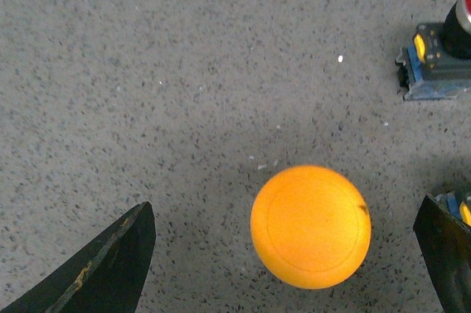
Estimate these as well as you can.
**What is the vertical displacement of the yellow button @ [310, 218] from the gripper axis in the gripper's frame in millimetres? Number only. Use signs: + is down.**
4

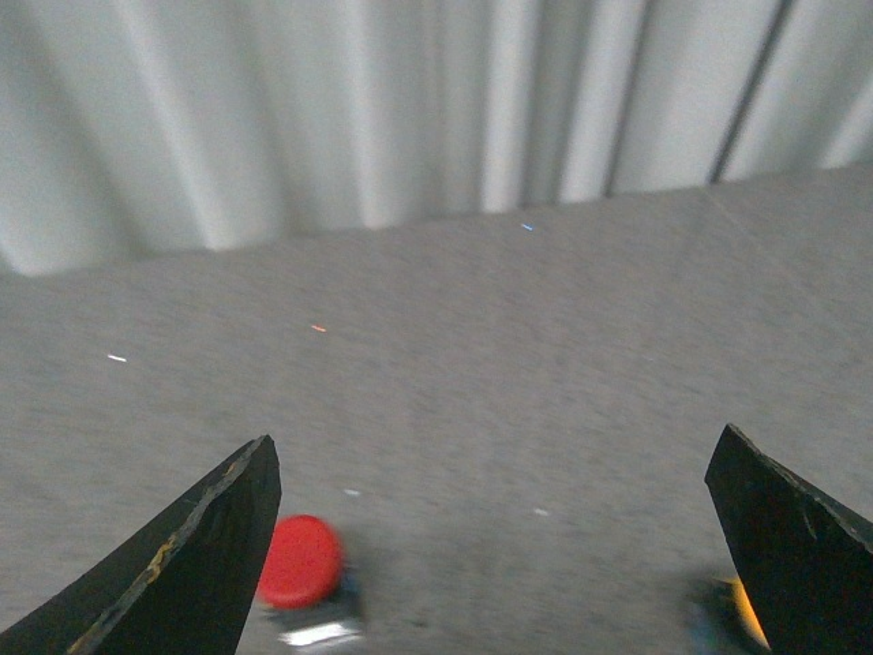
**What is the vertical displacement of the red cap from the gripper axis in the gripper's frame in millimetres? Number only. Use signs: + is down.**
125

